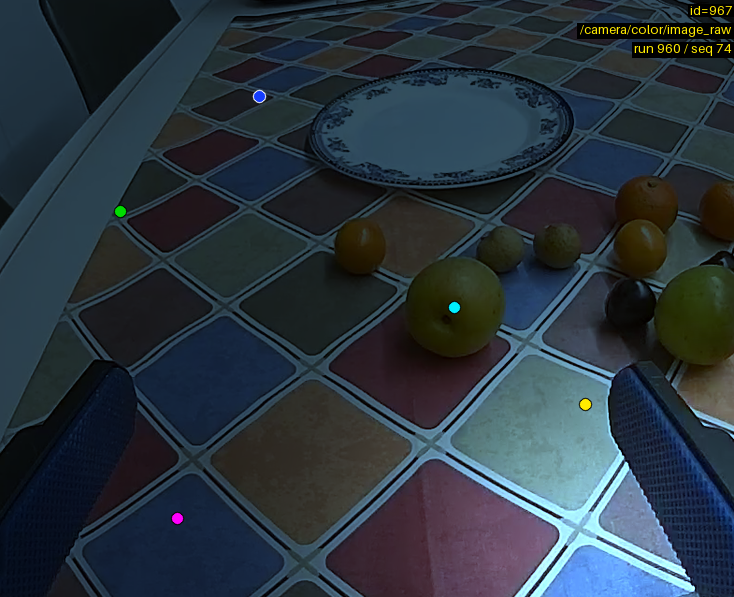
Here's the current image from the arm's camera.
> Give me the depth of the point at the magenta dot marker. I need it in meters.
0.232
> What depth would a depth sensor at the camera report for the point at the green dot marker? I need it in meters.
0.427
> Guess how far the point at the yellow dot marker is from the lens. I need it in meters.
0.253
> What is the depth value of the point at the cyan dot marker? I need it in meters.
0.259
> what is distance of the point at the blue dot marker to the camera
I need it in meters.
0.576
